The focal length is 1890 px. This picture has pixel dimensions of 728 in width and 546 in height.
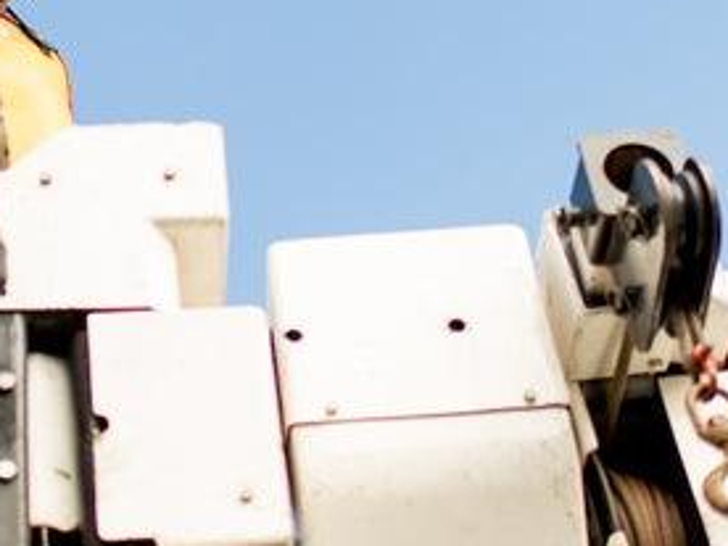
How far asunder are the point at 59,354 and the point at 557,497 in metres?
0.69

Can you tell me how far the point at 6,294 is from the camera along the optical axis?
2429mm

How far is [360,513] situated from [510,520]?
0.20 metres

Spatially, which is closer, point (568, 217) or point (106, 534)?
point (106, 534)

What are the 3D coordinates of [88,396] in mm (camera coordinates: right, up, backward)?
(-353, -160, -2407)

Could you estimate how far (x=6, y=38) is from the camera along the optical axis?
3422mm

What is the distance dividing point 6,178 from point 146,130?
210 mm

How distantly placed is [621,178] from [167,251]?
0.66m

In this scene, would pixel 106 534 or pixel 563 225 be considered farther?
pixel 563 225

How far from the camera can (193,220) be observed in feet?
8.46

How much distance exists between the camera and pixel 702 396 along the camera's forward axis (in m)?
2.52

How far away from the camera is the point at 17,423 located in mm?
2331

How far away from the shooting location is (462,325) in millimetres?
2683

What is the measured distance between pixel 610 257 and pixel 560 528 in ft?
1.23

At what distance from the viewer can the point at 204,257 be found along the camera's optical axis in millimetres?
2618

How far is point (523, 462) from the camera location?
2.55 meters

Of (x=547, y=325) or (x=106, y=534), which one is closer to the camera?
(x=106, y=534)

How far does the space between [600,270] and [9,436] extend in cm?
87

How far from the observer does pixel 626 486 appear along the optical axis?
2.72m

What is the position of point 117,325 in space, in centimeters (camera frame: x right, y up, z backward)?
(-32, -7, -245)

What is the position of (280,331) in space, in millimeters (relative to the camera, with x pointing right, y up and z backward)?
(-116, -81, -2649)
